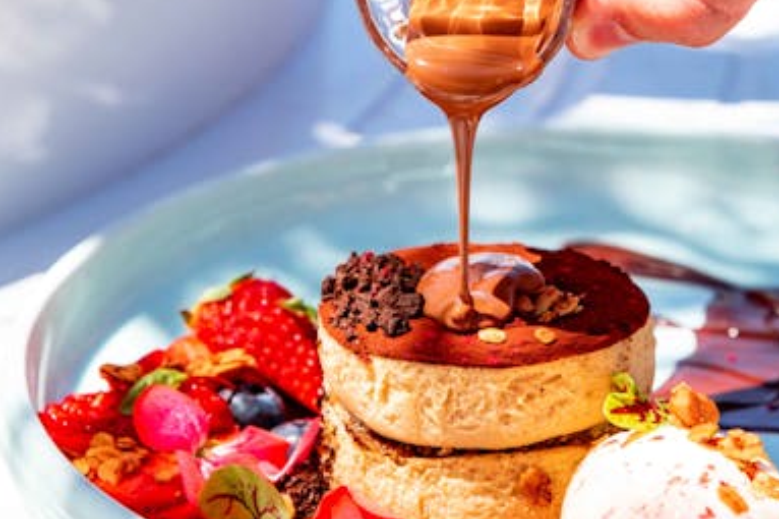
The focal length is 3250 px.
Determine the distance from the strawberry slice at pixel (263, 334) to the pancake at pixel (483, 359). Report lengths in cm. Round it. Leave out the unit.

7

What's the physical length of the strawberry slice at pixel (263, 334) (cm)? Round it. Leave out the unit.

4

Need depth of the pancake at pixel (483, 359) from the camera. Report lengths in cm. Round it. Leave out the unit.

75

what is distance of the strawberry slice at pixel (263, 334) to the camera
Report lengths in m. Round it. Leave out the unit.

0.80

